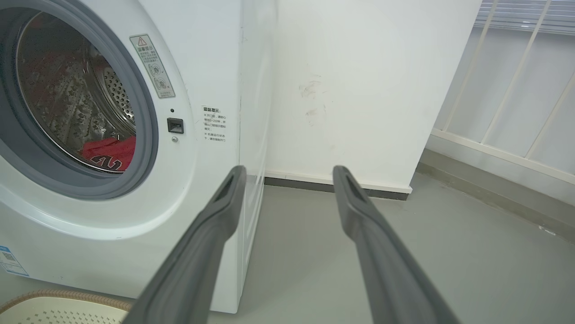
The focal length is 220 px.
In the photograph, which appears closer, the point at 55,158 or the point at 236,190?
the point at 236,190

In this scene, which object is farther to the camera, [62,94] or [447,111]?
[447,111]

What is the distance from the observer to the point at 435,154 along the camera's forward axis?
1494 millimetres

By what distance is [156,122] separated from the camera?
0.331 m

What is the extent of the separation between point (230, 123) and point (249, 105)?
69 mm

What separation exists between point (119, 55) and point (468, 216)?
1.348 metres

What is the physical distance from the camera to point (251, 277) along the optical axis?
0.641 meters

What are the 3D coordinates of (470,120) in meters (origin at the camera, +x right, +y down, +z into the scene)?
(1.084, -0.231, 1.285)

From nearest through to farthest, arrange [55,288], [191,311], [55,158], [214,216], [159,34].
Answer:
[191,311]
[214,216]
[159,34]
[55,158]
[55,288]

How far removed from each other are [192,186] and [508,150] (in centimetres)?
163.1

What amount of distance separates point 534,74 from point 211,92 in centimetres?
160.3

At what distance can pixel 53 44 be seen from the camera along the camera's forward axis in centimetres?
51.8

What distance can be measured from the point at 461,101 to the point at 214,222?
65.22 inches

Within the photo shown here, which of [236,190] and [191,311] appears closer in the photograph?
[191,311]

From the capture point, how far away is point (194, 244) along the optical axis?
2.76 inches

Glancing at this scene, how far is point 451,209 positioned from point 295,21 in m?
1.088

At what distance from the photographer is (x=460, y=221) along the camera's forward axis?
3.210ft

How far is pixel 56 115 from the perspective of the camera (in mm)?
565

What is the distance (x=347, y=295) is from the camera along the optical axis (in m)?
0.621

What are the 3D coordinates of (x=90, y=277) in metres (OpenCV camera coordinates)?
(-0.456, 0.274, 0.493)

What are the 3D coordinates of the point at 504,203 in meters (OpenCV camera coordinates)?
(1.110, 0.226, 1.091)

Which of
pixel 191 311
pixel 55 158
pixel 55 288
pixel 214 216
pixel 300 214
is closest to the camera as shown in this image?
pixel 191 311

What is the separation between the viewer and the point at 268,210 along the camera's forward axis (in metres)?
0.919
